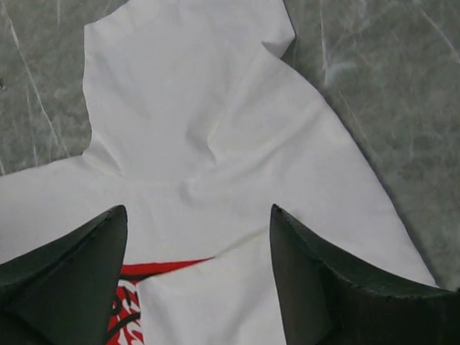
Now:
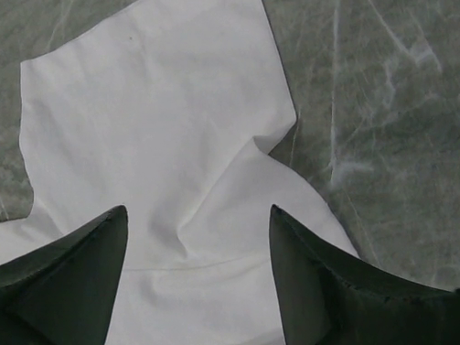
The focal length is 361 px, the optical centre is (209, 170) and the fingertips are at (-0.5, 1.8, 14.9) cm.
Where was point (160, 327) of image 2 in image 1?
[196, 227]
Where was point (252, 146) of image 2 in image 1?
[264, 57]
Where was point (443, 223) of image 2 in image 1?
[414, 100]
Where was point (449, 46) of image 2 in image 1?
out of view
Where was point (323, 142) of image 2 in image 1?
[316, 51]
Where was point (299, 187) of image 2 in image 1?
[301, 84]
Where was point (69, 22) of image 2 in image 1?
out of view
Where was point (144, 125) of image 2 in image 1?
[180, 59]
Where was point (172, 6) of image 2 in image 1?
out of view
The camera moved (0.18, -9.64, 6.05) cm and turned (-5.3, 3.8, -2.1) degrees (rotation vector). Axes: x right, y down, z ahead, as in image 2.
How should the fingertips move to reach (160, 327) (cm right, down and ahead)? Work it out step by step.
Same point in image 1: (196, 227)
Lens distortion: small
Corrected for the turn = (196, 227) rotated by (5.3, -3.8, 2.1) degrees = (171, 192)
Parallax in y = 192 - 327 = -135 px
Pixels from centre = 192 - 170 = 22 px
Depth = (focal length · move down - pixels from centre · move ahead) / parallax = (361 · (-9.64) - 22 · 6.05) / (-135) = (-3480.04 - 133.1) / (-135) = -3613.14 / (-135) = 26.8 cm
Right of the camera = (x - centre x) · depth / focal length = (160 - 209) · 26.8 / 361 = -3.6 cm
Down from the camera = (y - centre y) · depth / focal length = (327 - 170) · 26.8 / 361 = 11.7 cm
From the fingertips = (right, down, depth) - fingertips = (-3.6, 11.7, 26.8) - (-0.5, 1.8, 14.9) = (-3.1, 9.9, 11.9) cm
Would the fingertips close on that exact spot? no
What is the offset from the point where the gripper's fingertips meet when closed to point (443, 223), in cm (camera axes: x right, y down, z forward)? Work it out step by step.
Same point in image 1: (414, 100)
Lens distortion: small
Corrected for the turn = (414, 100) rotated by (5.3, -3.8, 2.1) degrees = (390, 75)
Parallax in y = 75 - 223 = -148 px
Pixels from centre = 75 - 170 = -95 px
Depth = (focal length · move down - pixels from centre · move ahead) / parallax = (361 · (-9.64) - (-95) · 6.05) / (-148) = (-3480.04 - (-574.75)) / (-148) = -2905.29 / (-148) = 19.6 cm
Right of the camera ≈ 12.9 cm
Down from the camera ≈ 2.9 cm
From the fingertips = (right, down, depth) - fingertips = (12.9, 2.9, 19.6) - (-0.5, 1.8, 14.9) = (13.4, 1.1, 4.7) cm
Would the fingertips close on that exact spot? no
